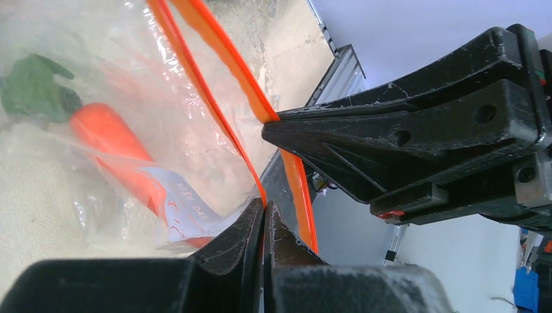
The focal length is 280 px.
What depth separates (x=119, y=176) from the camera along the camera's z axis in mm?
325

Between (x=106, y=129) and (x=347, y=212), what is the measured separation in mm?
530

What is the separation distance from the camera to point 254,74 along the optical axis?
1.549ft

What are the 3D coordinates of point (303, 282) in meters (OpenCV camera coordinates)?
(0.003, 0.014, 0.031)

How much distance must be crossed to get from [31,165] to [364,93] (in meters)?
0.315

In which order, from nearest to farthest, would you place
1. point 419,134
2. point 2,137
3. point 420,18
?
point 419,134 → point 2,137 → point 420,18

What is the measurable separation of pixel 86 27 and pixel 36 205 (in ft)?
0.630

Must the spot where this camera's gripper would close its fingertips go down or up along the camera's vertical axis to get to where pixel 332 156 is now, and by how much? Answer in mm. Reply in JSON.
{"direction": "up", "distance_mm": 25}

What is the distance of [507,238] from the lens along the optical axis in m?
2.233

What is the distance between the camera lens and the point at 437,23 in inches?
21.40

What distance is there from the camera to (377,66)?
68.2 cm

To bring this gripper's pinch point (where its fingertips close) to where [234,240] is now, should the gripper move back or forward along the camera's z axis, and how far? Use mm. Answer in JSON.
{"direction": "back", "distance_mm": 59}

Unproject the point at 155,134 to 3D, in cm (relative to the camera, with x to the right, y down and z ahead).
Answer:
(-15.8, -3.0, 35.5)

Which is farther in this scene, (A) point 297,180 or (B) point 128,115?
(B) point 128,115

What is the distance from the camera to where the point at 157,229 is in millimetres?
361

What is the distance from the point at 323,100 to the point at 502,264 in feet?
8.034

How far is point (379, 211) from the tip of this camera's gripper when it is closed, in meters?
0.070

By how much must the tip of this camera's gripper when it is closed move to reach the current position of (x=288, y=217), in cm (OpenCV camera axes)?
(2.3, 8.8, 38.0)

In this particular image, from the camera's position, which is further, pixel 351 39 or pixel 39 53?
pixel 351 39

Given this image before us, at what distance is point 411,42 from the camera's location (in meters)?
0.599

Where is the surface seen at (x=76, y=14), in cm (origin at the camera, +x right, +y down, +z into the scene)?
(-21.6, -15.2, 29.5)

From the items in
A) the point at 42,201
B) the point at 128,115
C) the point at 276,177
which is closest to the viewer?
the point at 42,201

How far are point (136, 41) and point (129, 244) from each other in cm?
24.6

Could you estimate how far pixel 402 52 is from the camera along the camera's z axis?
626mm

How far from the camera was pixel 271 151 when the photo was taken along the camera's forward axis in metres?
0.500

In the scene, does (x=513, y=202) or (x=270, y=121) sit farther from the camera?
(x=270, y=121)

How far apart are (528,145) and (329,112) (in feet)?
0.273
